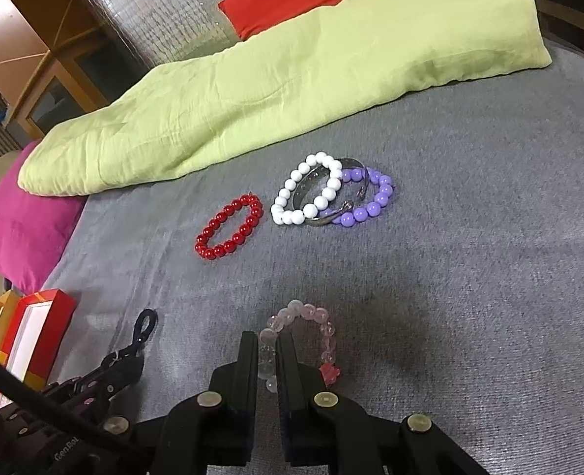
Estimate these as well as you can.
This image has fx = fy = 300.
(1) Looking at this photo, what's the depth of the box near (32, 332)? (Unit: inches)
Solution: Around 13.2in.
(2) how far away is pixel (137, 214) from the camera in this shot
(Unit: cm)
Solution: About 38.7cm from the camera.
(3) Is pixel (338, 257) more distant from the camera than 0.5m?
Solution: no
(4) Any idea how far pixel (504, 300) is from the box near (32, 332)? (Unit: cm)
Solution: approx 57.9cm
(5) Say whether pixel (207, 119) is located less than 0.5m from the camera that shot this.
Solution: yes
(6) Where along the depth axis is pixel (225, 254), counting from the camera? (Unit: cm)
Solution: Looks like 23.6cm.
